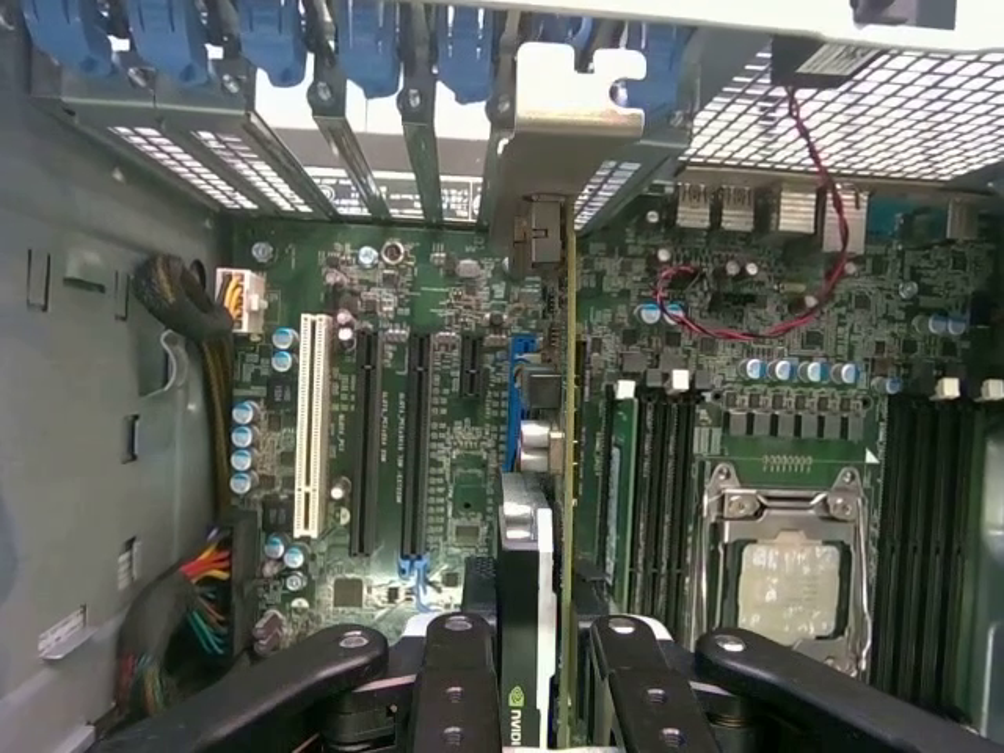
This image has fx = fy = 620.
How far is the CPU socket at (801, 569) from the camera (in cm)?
27.1
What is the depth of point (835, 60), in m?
0.117
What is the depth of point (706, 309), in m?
0.257
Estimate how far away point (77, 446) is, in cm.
16.1
